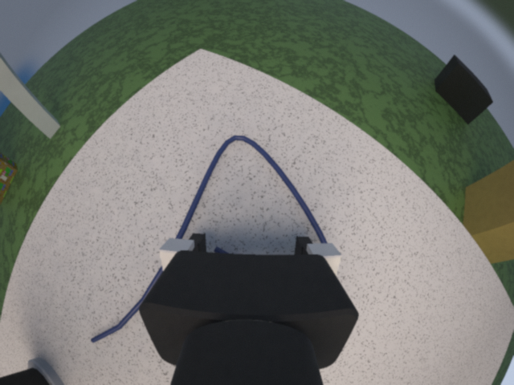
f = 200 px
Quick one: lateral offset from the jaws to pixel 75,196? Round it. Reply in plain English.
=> In the left-right direction, pixel 75,196 is displaced from the claw by 0.22 m to the left.
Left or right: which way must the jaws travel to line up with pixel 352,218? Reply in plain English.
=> The lateral correction needed for pixel 352,218 is to the right.
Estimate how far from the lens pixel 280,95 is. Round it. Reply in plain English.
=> Measured from the camera, pixel 280,95 is 0.24 m away.
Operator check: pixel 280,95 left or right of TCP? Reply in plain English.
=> The side of the gripper that pixel 280,95 is on is the right.
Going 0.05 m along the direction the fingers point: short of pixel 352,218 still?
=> no
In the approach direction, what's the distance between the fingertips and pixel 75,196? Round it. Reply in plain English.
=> In the gripper's forward direction, the gap from the tips to pixel 75,196 measures 0.03 m.
